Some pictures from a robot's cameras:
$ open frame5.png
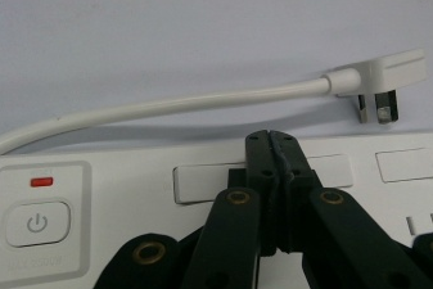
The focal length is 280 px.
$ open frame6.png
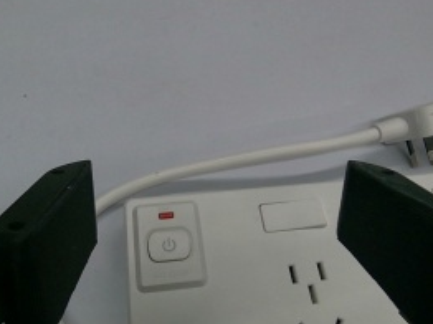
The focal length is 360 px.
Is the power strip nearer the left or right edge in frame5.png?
Left.
